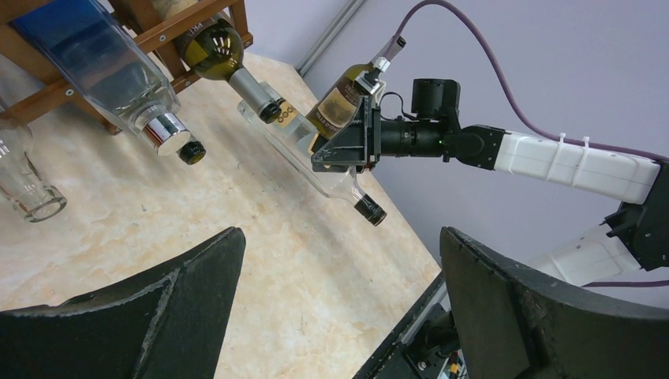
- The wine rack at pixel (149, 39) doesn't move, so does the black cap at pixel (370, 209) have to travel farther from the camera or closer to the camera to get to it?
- closer
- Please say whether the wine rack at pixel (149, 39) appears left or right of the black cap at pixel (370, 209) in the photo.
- left
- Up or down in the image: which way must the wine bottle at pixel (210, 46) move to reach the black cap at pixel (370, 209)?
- down
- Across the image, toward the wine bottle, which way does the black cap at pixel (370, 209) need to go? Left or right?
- left
